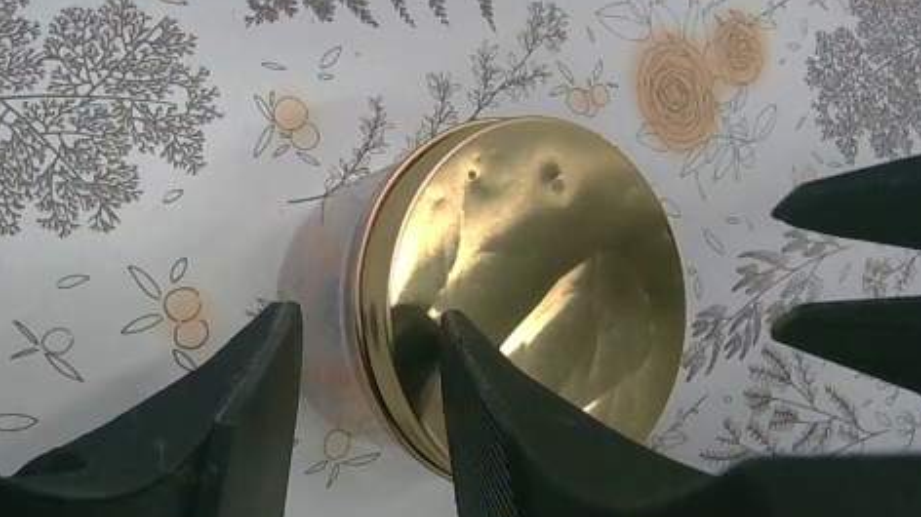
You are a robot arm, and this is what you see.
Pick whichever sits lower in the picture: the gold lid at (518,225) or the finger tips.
The finger tips
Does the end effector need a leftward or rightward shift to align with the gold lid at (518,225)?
Right
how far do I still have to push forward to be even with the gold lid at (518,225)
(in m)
About 0.024 meters
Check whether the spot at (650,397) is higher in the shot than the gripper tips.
No
